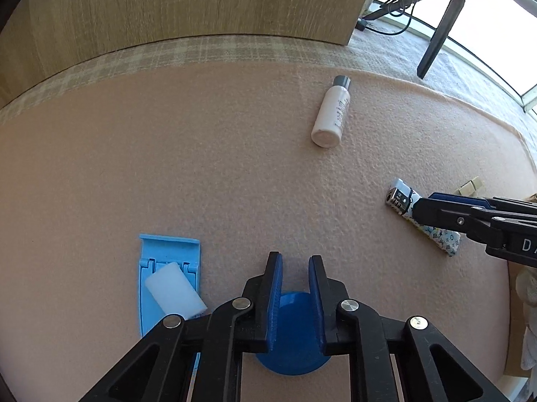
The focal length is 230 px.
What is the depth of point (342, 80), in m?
0.183
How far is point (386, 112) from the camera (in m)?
0.204
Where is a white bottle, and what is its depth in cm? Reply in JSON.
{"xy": [331, 115], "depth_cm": 15.9}
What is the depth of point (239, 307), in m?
0.078
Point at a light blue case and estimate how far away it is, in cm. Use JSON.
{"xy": [150, 305], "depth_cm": 10.8}
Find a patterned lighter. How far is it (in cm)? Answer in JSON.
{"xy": [401, 200], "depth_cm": 16.4}
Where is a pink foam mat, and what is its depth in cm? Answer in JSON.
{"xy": [220, 178], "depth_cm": 14.7}
